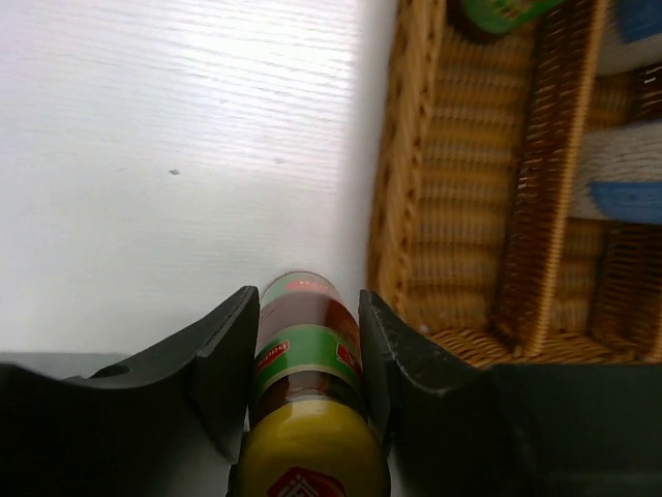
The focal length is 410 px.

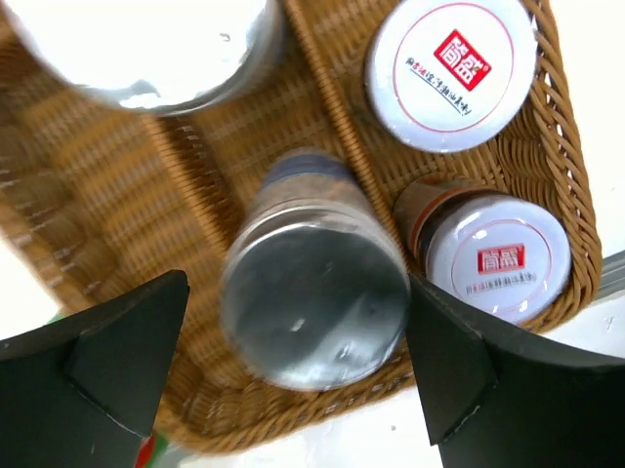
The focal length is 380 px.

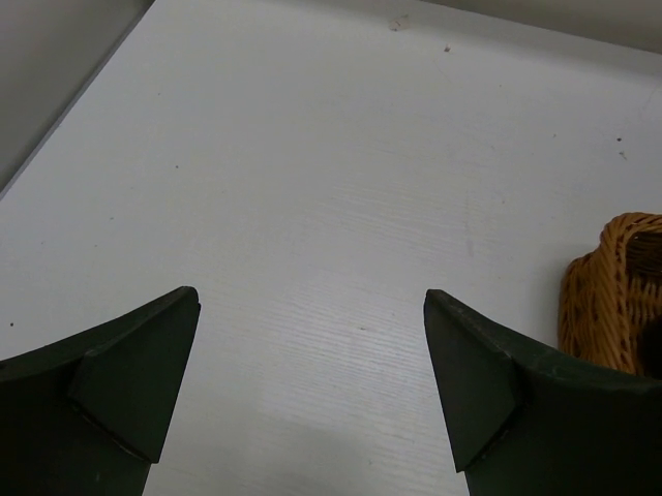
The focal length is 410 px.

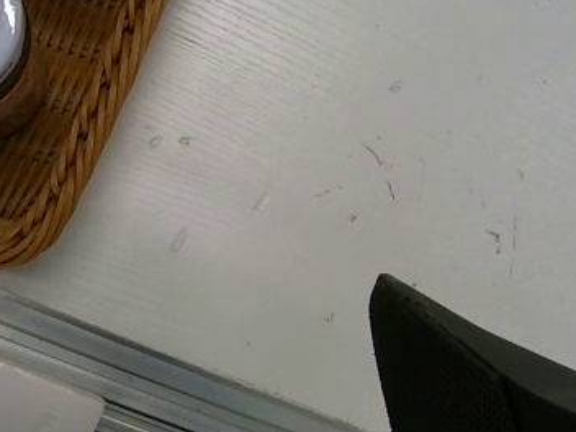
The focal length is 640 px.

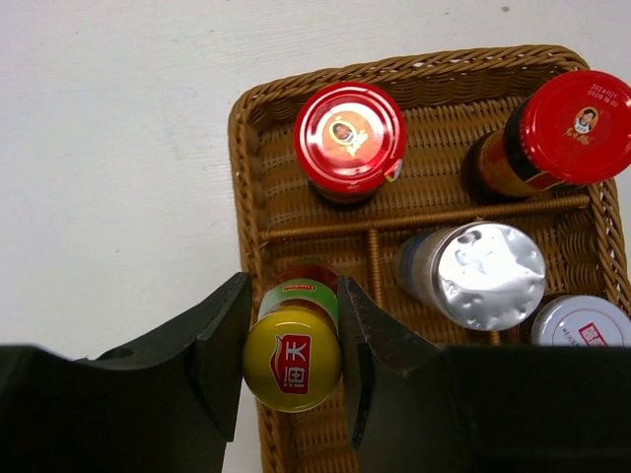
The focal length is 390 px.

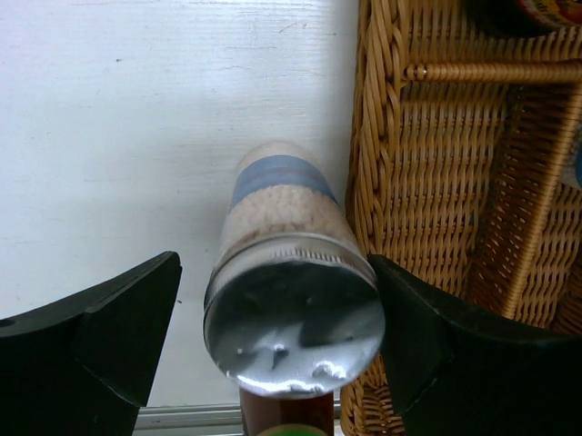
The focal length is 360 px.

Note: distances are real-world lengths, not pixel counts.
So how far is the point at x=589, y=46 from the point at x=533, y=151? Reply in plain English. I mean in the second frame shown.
My estimate is 8.8 cm.

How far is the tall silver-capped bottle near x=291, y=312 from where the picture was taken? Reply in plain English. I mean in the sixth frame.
10.5 cm.

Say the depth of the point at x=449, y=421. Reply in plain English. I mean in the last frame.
Its depth is about 7.7 cm.

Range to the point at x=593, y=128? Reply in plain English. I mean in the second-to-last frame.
I'd say 21.8 cm.

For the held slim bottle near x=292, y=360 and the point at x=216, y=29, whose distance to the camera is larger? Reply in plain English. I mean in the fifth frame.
The farther one is the point at x=216, y=29.

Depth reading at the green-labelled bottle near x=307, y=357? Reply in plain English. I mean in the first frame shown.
Maybe 11.2 cm.

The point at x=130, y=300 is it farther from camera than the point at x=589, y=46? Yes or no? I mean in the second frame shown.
No

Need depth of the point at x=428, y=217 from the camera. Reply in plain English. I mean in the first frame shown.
Maybe 27.6 cm.

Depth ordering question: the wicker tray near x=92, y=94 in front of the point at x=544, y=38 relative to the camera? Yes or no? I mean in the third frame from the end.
Yes

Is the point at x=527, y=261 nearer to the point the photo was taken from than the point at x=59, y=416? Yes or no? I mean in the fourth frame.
No

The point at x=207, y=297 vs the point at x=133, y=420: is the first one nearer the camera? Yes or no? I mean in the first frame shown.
No

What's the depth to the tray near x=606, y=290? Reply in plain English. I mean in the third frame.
About 24.9 cm.

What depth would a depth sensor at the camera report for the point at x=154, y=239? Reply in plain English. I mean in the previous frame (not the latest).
It's about 37.3 cm away.

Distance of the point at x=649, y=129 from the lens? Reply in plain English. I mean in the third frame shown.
The camera is 39.7 cm from the point at x=649, y=129.

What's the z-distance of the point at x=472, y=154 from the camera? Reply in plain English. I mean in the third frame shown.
I'd estimate 36.9 cm.

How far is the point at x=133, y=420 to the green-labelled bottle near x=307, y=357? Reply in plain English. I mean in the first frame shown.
That's roughly 6.3 cm.

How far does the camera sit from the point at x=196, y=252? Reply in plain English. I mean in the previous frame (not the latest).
I'd estimate 37.0 cm.

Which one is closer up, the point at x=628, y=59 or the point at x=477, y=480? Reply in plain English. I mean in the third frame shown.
The point at x=477, y=480 sits closer.

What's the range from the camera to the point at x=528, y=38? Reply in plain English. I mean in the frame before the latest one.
Around 36.5 cm.

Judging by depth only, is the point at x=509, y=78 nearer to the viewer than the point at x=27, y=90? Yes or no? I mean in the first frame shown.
No

